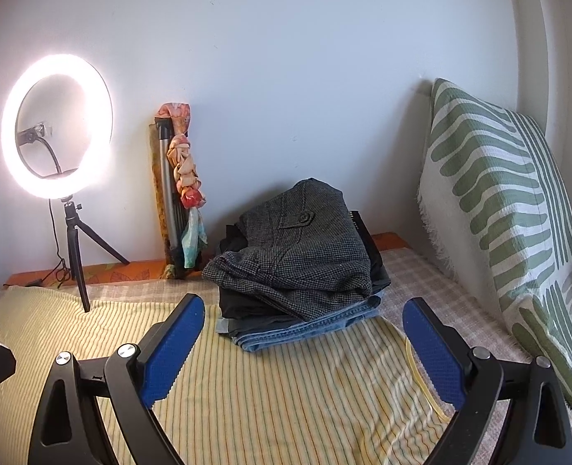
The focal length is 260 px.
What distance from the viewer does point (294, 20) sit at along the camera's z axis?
1.171 feet

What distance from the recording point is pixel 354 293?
0.31m

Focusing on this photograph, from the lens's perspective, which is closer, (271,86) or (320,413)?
(320,413)

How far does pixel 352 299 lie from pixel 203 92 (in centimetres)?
42.0

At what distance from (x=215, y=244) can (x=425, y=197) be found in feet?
1.63

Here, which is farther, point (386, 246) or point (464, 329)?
point (386, 246)

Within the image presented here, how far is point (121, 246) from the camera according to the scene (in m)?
0.50

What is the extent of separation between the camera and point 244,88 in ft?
1.35

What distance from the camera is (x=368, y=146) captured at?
1.743 ft

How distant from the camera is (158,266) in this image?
50.1 cm

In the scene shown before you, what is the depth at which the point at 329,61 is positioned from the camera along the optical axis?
41.7cm

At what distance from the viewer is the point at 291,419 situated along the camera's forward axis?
0.23 meters

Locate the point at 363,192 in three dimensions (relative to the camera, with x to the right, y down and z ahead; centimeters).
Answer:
(18.5, -9.5, 58.6)

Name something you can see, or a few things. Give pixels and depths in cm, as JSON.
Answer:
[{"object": "green patterned pillow", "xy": [503, 214], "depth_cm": 36.0}, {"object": "pants", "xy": [301, 256], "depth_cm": 32.5}]

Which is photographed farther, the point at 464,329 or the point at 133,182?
the point at 133,182

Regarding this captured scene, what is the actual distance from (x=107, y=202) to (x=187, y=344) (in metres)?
0.51

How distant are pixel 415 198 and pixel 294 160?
37.5cm

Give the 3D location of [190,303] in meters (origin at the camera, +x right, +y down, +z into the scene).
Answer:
(-0.039, 0.029, 0.096)
